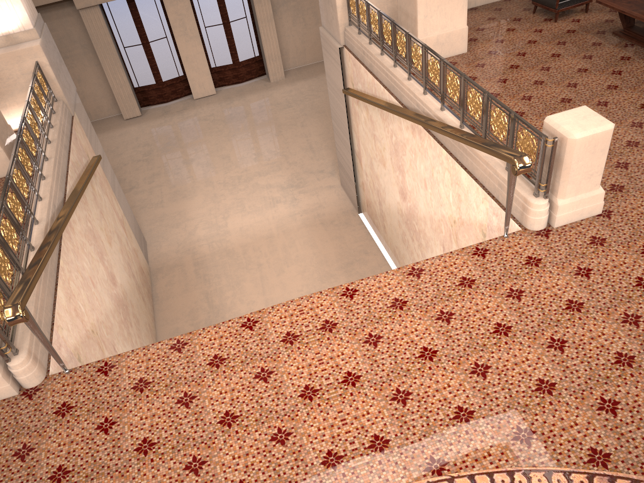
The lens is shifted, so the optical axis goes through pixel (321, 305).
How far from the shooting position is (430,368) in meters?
3.78

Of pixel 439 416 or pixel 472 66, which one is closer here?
pixel 439 416

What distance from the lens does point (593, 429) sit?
3290 millimetres

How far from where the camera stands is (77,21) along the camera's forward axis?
1331 centimetres

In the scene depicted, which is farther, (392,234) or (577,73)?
(392,234)

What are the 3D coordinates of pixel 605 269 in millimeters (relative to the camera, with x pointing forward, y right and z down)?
(4200, 2152, -270)

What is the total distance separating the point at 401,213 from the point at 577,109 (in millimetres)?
3626

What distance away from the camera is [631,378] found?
350 centimetres

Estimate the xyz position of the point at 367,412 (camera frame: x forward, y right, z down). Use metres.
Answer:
(3.60, 0.30, 0.70)

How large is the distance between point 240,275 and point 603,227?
614cm

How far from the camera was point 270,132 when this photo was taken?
13.0 metres

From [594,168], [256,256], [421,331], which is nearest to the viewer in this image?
[421,331]

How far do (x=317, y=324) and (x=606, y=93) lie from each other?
441cm

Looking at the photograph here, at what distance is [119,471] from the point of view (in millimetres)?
3555

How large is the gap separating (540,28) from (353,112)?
9.28 ft

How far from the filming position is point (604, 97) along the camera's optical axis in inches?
236

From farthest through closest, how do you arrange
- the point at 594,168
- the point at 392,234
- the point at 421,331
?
the point at 392,234, the point at 594,168, the point at 421,331

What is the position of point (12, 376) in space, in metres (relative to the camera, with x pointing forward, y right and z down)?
(4.15, -2.32, 0.53)

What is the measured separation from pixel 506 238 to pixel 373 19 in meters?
3.98

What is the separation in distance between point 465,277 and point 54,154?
16.1 feet

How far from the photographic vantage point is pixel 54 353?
4075 millimetres

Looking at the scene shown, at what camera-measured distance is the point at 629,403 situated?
3377 millimetres

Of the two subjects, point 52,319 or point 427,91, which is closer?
point 52,319
